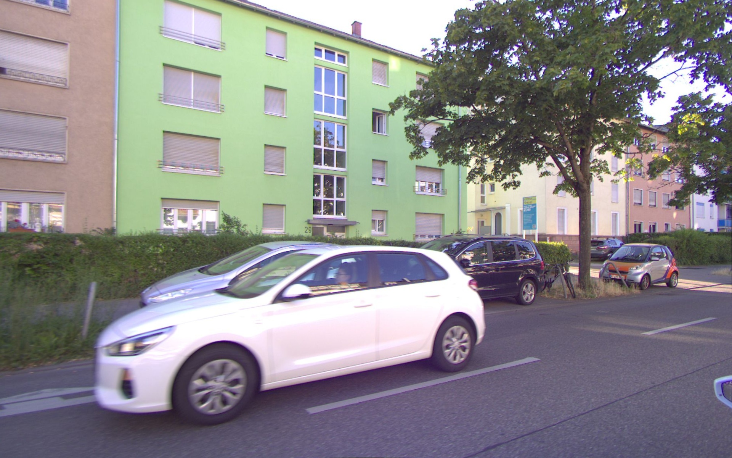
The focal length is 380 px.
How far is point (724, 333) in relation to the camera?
6.13 m

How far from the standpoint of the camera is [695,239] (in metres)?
25.4

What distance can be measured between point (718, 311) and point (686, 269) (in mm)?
15003

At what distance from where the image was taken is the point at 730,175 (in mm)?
19890

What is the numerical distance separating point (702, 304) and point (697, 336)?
4411 mm

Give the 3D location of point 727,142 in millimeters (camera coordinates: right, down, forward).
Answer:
(18266, -4346, 19111)

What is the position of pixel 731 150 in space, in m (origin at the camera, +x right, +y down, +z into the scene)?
(18.25, -3.91, 18.86)

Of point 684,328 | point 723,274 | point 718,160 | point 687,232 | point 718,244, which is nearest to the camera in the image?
point 684,328

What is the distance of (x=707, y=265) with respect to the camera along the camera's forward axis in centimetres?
2307

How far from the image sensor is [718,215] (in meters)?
47.5

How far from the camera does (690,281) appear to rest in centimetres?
1493

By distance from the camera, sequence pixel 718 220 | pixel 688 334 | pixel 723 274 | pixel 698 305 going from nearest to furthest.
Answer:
1. pixel 688 334
2. pixel 698 305
3. pixel 723 274
4. pixel 718 220

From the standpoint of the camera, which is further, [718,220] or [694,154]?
[718,220]

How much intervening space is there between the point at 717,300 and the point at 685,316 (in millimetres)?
3449

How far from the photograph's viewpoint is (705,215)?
45110 mm

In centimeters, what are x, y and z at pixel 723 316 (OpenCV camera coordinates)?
(716, 164, 759)

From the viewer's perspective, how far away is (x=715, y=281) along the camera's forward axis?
1532cm

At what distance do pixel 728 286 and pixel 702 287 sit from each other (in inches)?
32.5

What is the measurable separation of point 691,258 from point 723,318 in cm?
2308

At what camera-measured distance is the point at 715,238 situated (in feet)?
89.0

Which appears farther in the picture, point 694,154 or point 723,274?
point 694,154

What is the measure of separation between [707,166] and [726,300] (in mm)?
14896

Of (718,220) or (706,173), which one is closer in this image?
(706,173)
